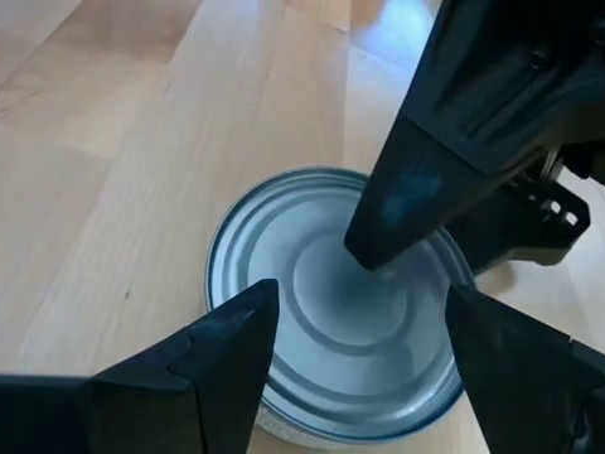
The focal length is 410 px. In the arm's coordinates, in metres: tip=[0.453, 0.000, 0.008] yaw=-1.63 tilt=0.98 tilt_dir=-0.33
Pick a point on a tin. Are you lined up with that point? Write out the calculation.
Tin: pixel (335, 303)
Spot straight below the gripper: (350, 308)
Gap right in the image ~ -0.003 m
Gap up in the image ~ 0.001 m
Image right, in the arm's axes = (cos(yaw), sin(yaw)) = (cos(-1.63), sin(-1.63)) = (-0.059, -0.998)
Image up, in the arm's axes = (-sin(yaw), cos(yaw)) = (0.998, -0.059)
Move = gap right * image right + gap up * image up = -0.003 * (-0.059, -0.998) + 0.001 * (0.998, -0.059) = (0.001, 0.003) m
Target = tip + move = (0.453, 0.000) + (0.001, 0.003) = (0.454, 0.003) m
Length of the move = sqrt(0.001**2 + 0.003**2) = 0.003 m
Lined up (within 0.02 m)? 0.003 < 0.02, so yes
